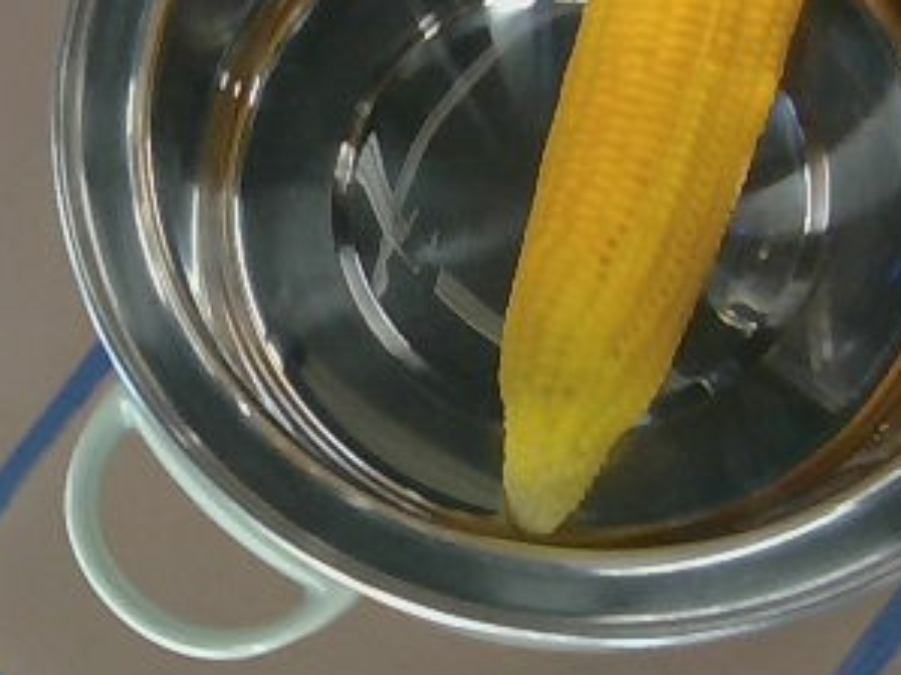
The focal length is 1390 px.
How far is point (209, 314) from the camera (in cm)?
33.2
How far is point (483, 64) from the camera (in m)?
0.392
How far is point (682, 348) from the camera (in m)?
0.381
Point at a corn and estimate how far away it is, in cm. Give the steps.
Pixel: (673, 70)
Edges: (546, 148), (729, 209)
Size in pixels = √((729 - 546)² + (209 - 148)²) = 193 px
True size ≈ 4.7 cm
Distance = focal length × true size / size in pixels = 1390 × 4.7 / 193 = 33.8 cm
